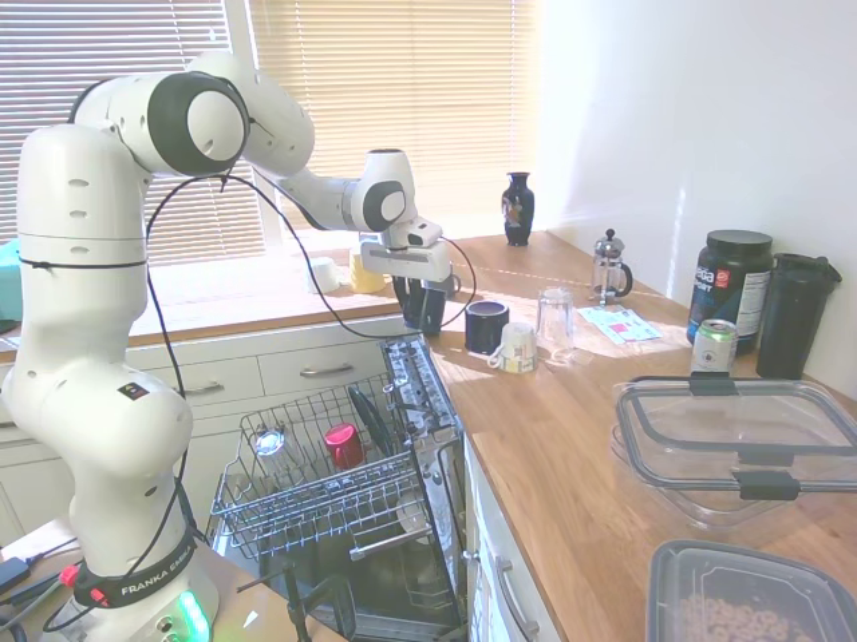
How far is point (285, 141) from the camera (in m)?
0.700
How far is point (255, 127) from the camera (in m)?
0.660
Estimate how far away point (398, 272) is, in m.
1.078
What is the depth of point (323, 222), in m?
0.955
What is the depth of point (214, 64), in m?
0.621
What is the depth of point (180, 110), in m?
0.519
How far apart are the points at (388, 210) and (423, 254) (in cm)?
13.4
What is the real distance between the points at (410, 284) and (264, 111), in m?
0.496
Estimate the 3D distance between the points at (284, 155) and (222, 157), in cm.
16.3
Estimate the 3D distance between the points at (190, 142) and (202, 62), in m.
0.162
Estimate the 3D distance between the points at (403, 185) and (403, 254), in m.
0.144
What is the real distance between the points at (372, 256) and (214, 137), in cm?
56.5
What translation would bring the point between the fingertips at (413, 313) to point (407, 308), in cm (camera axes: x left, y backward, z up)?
1.1, 0.9, 1.1
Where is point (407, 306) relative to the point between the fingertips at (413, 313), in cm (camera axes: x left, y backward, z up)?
1.1, 1.0, 1.4
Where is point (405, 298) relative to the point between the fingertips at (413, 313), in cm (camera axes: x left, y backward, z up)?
1.6, 2.4, 3.1
